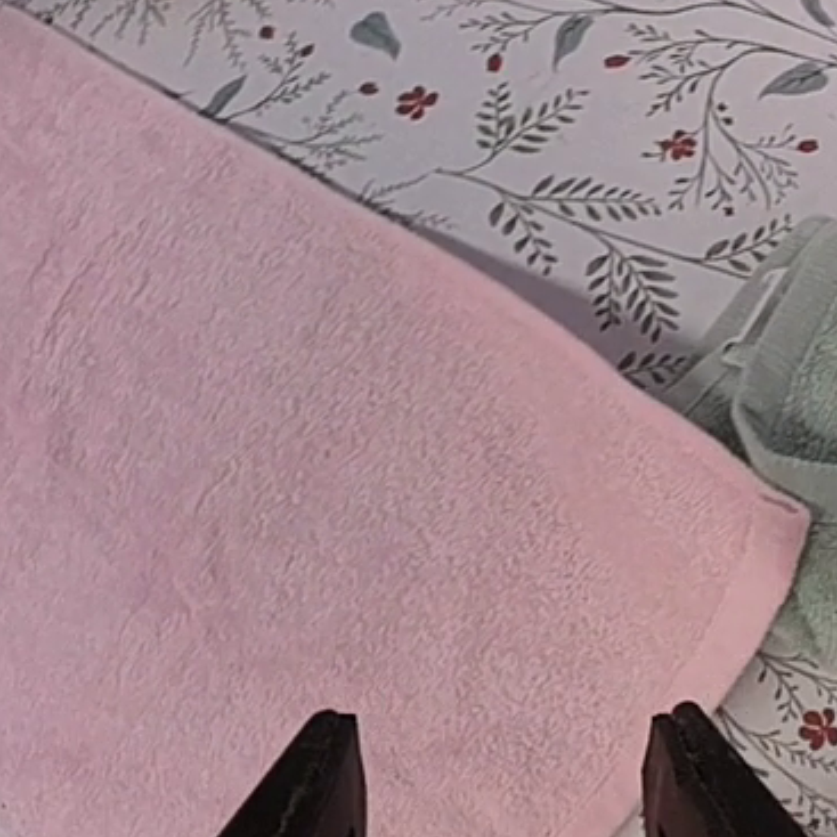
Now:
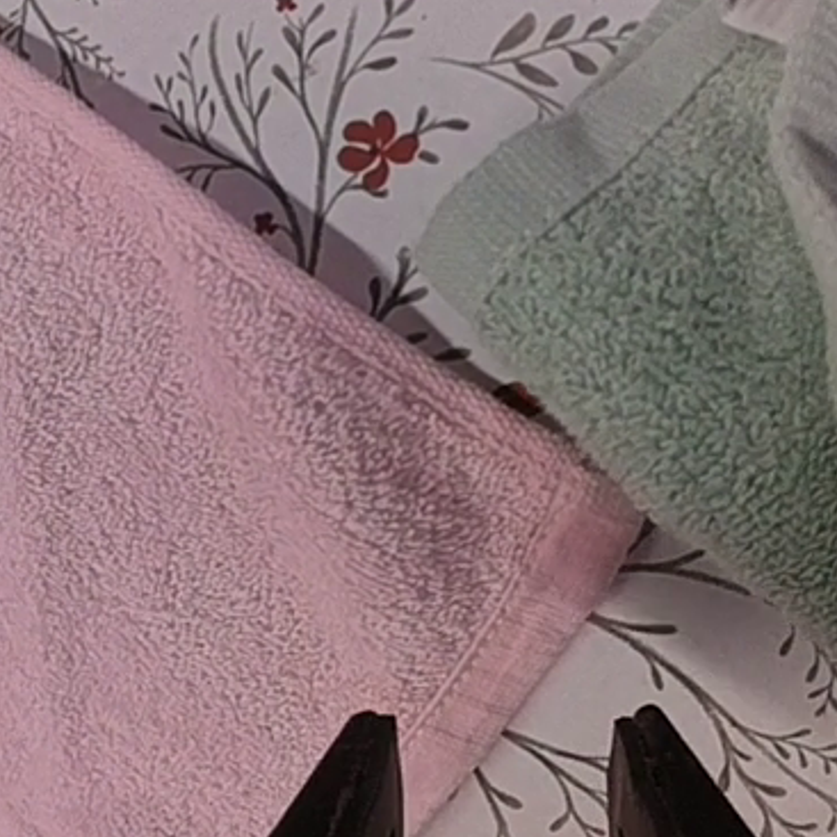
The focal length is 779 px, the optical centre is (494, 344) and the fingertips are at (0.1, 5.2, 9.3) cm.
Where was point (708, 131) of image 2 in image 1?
[714, 406]
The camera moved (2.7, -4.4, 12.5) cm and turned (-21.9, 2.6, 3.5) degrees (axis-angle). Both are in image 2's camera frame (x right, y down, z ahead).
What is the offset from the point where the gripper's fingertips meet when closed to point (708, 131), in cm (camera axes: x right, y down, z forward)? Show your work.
In image 1: (714, 406)
Lens distortion: too large to triangulate
Estimated depth ≈ 9.0 cm
Right of the camera ≈ 2.6 cm
Down from the camera ≈ -2.6 cm
From the fingertips = (right, down, depth) - fingertips = (2.6, -2.6, 9.0) - (0.1, 5.2, 9.3) = (2.5, -7.8, -0.3) cm
Is that point where the fingertips would close? no
